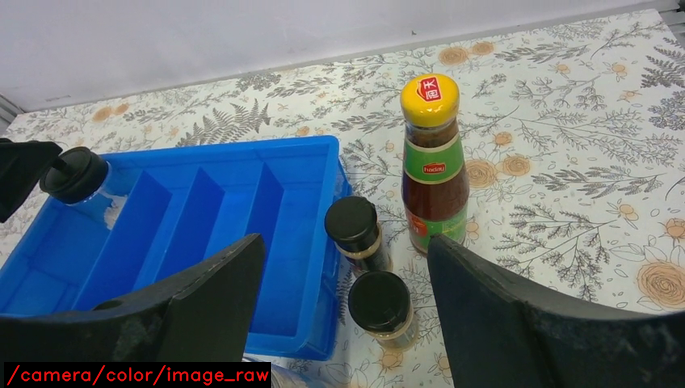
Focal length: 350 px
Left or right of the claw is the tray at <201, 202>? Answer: Left.
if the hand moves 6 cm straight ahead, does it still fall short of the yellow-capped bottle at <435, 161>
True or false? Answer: True.
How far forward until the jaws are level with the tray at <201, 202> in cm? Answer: 17.4 cm.
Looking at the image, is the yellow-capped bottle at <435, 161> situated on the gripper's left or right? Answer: Right.
